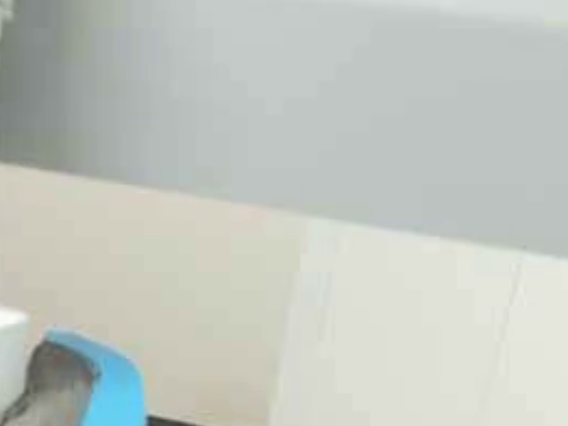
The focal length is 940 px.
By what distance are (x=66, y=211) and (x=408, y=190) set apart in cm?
97.6

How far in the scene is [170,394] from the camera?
1150 mm

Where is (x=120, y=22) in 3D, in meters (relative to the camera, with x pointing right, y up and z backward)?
(-0.030, 0.035, -0.174)

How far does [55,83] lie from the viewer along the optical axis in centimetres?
17.7

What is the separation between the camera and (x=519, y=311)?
30.8 cm

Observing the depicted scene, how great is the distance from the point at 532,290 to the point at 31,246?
2.972ft

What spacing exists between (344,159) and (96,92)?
0.048m

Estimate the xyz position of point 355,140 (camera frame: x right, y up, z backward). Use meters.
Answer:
(0.013, 0.013, -0.171)

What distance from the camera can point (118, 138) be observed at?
178 mm

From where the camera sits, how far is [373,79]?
0.553 feet

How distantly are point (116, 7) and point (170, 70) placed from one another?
15mm

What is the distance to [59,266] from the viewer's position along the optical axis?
1126 millimetres

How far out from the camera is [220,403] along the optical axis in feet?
3.755

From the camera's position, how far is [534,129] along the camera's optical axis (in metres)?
0.165

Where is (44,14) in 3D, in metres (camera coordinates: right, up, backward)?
(-0.044, 0.036, -0.175)

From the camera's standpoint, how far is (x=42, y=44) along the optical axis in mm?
176
